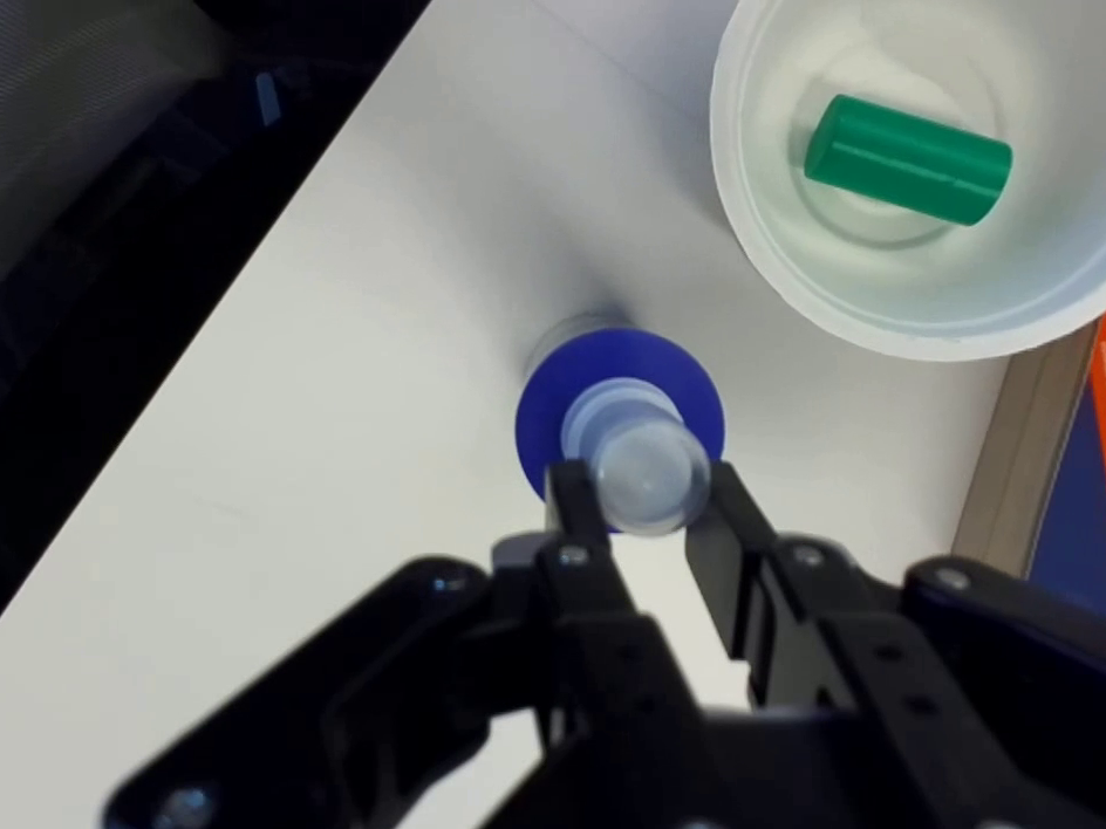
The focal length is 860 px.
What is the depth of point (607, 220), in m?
0.339
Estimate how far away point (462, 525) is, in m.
0.359
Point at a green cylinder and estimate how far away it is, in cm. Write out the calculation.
Pixel: (893, 156)
Edge pixels: (814, 133), (1002, 190)
Apparent size = sqrt((1002 - 814)**2 + (190 - 133)**2) = 196 px
True size ~ 6.6 cm
Depth = focal length * true size / apparent size = 860 * 6.6 / 196 = 29.0 cm
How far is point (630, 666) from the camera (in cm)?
9.5
